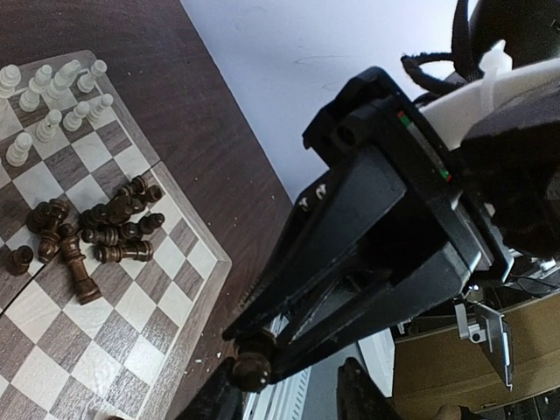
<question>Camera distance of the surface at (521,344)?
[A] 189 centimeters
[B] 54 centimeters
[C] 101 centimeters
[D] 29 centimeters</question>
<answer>[A]</answer>
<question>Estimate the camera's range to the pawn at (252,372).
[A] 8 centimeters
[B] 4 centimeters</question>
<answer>[A]</answer>
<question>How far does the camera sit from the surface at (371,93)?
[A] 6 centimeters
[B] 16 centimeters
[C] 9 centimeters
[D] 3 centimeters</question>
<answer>[C]</answer>
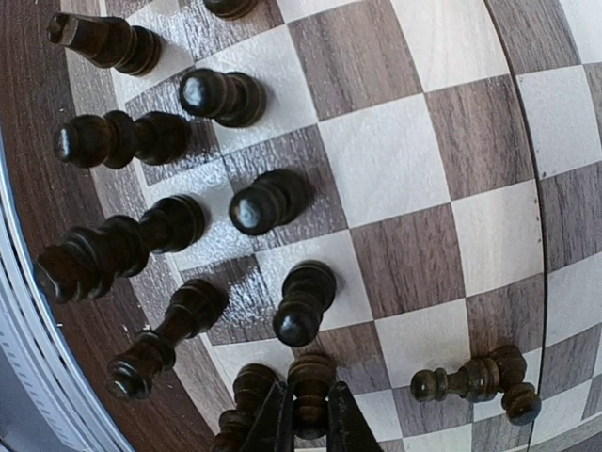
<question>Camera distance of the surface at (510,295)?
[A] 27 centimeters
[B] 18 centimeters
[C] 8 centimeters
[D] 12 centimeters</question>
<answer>[C]</answer>
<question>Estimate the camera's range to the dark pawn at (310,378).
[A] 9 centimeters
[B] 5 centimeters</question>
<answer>[A]</answer>
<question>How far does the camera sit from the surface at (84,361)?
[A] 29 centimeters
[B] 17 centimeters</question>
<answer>[B]</answer>
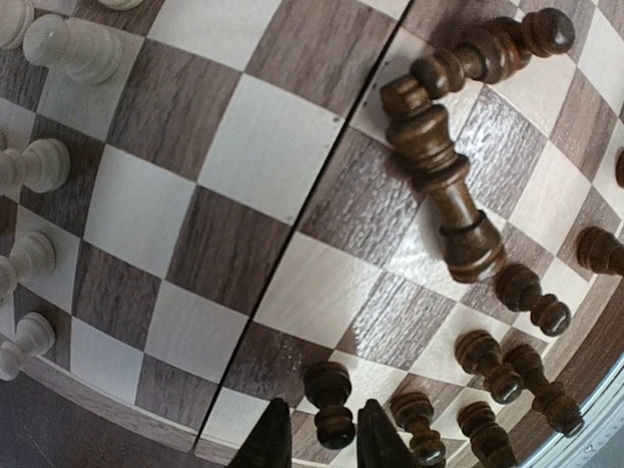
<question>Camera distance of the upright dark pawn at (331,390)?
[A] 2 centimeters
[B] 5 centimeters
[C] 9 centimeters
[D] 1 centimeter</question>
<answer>[C]</answer>
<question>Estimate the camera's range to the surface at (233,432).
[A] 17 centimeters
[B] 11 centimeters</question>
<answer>[B]</answer>
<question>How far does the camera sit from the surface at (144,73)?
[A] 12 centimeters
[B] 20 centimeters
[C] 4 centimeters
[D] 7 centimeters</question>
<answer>[D]</answer>
